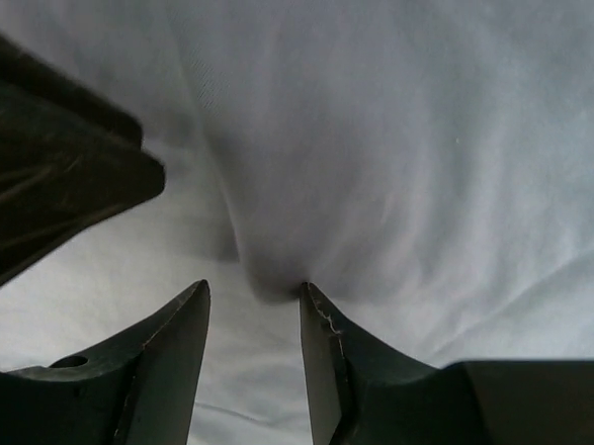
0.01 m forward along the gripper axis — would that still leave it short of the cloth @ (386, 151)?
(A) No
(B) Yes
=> B
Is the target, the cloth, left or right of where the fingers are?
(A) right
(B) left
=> A
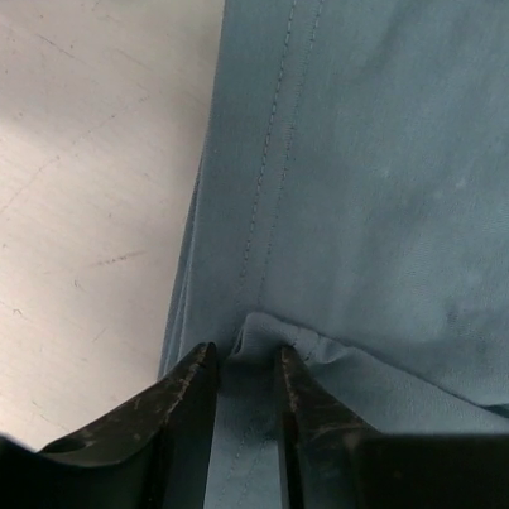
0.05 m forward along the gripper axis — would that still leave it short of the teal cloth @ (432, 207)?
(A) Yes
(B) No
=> B
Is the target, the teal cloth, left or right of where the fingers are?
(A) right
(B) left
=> A
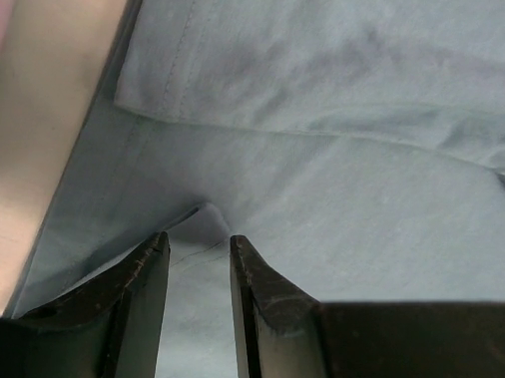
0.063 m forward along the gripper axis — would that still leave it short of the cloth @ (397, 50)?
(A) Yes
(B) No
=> B
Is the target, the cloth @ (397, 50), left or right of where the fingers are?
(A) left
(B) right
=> B
